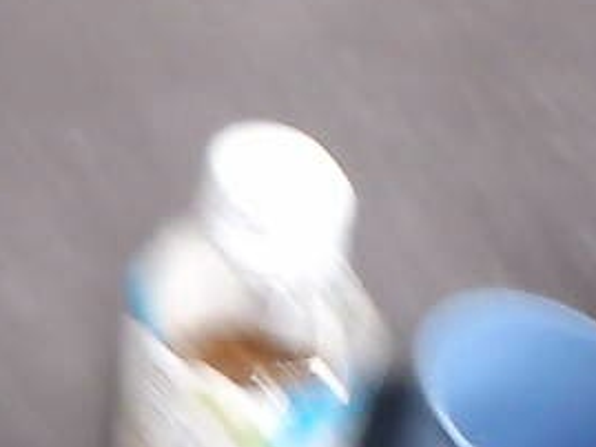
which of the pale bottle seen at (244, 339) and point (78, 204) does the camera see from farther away Probably point (78, 204).
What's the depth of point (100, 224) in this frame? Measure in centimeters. Looks like 51.7 cm.
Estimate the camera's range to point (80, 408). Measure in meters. 0.425 m, roughly.
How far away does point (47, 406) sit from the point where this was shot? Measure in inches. Roughly 16.6 in from the viewpoint.
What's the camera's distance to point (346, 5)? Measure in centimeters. It's about 72.4 cm away.
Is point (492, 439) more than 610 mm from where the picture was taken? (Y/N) N
